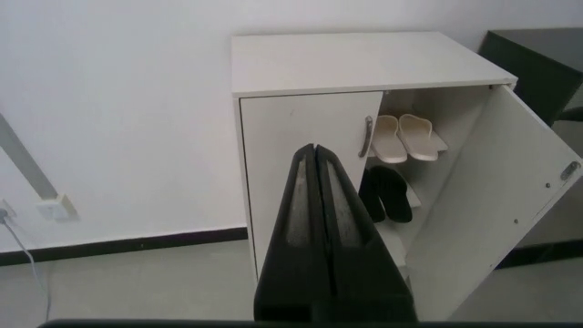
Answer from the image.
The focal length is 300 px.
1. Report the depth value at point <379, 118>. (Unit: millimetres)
approximately 813mm
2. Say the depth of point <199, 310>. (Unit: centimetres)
approximately 111cm
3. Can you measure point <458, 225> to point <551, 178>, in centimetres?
approximately 32cm
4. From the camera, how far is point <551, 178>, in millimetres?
approximately 515mm
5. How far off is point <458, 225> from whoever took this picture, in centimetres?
approximately 80cm
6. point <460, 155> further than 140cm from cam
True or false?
false
